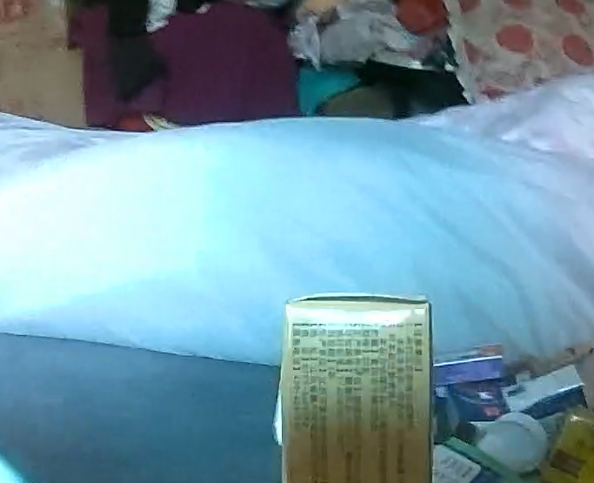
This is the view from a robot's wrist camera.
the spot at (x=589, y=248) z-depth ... 20.6 in
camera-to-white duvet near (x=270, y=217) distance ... 22.4 in
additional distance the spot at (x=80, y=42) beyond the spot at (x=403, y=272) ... 45.9 in
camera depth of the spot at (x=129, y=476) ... 14.9 in
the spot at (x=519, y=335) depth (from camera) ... 19.7 in
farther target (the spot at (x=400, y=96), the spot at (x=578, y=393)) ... the spot at (x=400, y=96)
